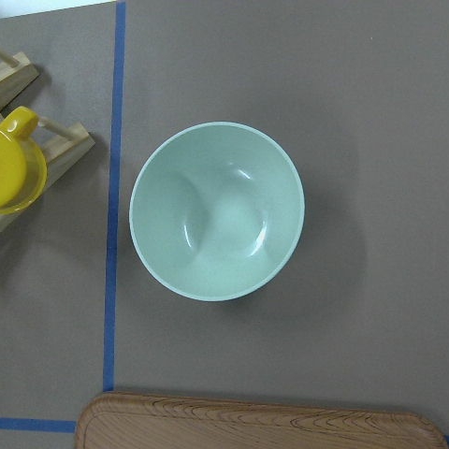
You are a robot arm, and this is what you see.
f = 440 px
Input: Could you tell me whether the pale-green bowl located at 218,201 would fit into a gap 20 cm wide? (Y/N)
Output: Y
